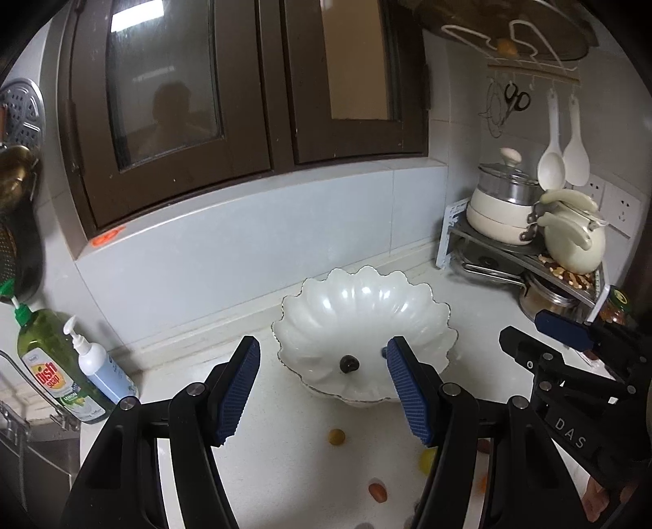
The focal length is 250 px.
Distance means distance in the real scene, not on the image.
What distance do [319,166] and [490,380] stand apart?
1.582 feet

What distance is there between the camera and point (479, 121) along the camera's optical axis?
1.548ft

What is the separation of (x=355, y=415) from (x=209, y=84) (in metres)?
0.548

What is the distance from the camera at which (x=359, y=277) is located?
18.75 inches

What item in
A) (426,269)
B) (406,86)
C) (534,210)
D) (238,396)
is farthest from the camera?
(426,269)

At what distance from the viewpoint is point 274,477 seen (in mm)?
234

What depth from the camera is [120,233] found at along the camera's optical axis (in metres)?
0.285

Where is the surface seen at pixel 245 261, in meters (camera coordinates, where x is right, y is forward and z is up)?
(-0.127, 0.393, 0.023)

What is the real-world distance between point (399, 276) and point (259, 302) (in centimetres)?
26.2

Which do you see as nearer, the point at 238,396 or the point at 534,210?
the point at 238,396

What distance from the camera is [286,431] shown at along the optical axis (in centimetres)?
29.1

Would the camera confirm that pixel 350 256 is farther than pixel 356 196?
Yes

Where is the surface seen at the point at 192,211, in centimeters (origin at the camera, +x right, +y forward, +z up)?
(-18.7, 31.6, 9.2)

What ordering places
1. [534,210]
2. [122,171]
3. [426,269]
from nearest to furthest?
[122,171] < [534,210] < [426,269]

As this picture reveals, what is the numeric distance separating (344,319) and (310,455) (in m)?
0.251

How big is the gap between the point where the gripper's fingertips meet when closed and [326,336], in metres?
0.301

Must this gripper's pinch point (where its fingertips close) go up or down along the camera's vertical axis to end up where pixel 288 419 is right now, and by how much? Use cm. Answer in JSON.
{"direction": "down", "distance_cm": 16.7}

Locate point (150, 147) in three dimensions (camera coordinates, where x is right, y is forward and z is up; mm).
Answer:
(-275, 289, 203)

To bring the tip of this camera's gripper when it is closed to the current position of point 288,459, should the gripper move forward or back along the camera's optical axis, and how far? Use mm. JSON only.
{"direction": "forward", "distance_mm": 126}

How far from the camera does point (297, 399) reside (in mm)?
333

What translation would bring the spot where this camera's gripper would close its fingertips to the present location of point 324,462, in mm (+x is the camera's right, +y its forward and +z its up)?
(1, 121, -201)

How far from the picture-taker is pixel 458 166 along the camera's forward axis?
519 mm

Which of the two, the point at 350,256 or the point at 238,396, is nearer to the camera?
the point at 238,396

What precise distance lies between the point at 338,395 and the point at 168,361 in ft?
1.089

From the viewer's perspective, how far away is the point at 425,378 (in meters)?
0.080

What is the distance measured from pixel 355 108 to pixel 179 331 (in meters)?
0.541

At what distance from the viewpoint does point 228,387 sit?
0.076 m
